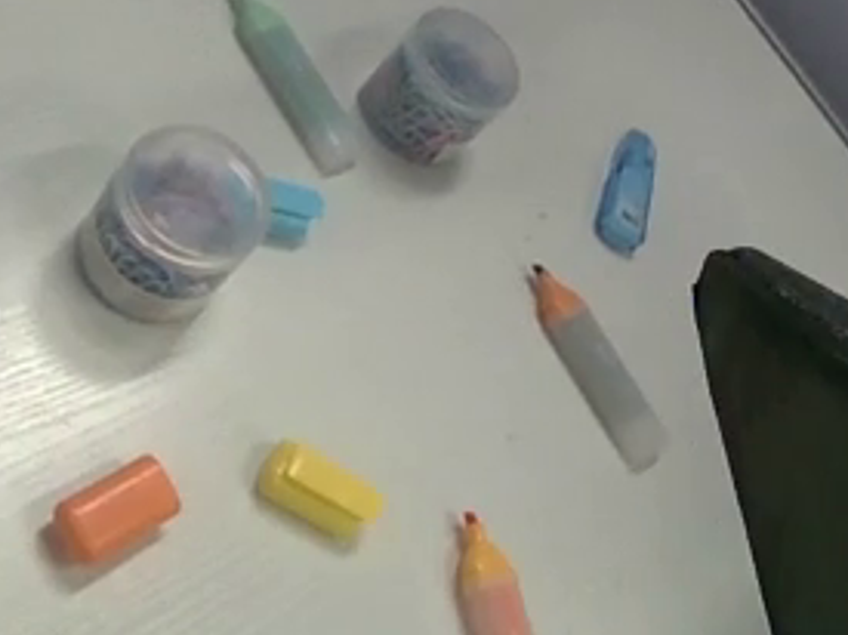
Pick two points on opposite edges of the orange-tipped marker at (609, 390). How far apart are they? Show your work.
Real span ~ 10.4 cm
Opposite edges: (534, 270), (654, 461)
Span in pixels = sqrt((654 - 534)**2 + (461 - 270)**2) = 226 px
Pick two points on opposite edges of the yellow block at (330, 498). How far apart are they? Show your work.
Real span ~ 4.3 cm
Opposite edges: (267, 462), (366, 519)
Span in pixels = sqrt((366 - 267)**2 + (519 - 462)**2) = 114 px
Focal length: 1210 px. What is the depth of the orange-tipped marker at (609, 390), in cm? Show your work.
Depth = focal length * real span / span in pixels = 1210 * 10.4 / 226 = 55.7 cm
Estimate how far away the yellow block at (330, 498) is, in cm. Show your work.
Depth = focal length * real span / span in pixels = 1210 * 4.3 / 114 = 45.6 cm
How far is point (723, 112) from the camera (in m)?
0.759
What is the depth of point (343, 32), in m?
0.616
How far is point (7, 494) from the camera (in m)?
0.403
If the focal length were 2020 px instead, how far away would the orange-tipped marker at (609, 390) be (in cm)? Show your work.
Depth = focal length * real span / span in pixels = 2020 * 10.4 / 226 = 93.0 cm
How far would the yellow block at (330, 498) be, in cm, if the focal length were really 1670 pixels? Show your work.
Depth = focal length * real span / span in pixels = 1670 * 4.3 / 114 = 63.0 cm
